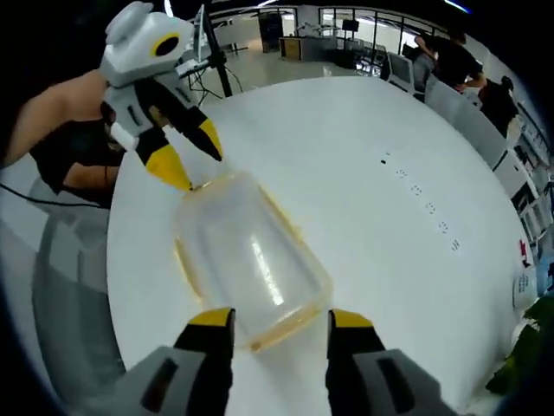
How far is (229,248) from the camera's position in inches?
9.35

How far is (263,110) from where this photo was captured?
1.354 ft

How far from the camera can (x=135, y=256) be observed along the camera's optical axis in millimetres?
241

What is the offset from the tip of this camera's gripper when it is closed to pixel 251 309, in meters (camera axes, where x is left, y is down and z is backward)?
(0.043, 0.049, -0.070)

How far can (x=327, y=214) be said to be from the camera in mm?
250

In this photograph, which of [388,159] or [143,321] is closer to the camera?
[143,321]

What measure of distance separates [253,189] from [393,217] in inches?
8.85

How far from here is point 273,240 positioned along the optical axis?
0.238 meters

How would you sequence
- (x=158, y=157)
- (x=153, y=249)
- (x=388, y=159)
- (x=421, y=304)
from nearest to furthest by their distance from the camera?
(x=158, y=157), (x=421, y=304), (x=153, y=249), (x=388, y=159)

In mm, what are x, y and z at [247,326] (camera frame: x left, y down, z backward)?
(37, 123, -188)

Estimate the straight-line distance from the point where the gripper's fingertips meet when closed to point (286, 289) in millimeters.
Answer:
83

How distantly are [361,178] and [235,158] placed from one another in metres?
0.230

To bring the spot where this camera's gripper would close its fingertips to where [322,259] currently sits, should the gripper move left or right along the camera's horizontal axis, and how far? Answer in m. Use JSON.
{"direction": "right", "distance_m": 0.044}

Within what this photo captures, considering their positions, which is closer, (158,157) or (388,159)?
(158,157)

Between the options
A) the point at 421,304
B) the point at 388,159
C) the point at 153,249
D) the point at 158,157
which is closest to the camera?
the point at 158,157

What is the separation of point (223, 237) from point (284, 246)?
8.5 cm

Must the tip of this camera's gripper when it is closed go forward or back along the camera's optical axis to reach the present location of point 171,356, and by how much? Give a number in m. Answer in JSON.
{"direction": "back", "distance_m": 0.081}

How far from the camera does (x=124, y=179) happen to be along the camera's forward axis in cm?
35.3

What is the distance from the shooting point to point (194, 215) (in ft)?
0.883

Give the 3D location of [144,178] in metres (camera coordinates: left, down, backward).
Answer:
(0.317, -0.102, -0.336)

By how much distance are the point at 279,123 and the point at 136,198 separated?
1.194 feet

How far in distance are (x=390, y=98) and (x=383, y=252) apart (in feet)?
2.063

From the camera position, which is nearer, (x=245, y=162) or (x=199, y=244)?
(x=199, y=244)

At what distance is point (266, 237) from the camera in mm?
241

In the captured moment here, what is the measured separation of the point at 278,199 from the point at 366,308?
0.194 metres

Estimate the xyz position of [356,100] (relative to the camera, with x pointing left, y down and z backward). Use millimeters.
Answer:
(-240, -371, -430)

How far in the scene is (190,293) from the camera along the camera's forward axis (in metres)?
0.210
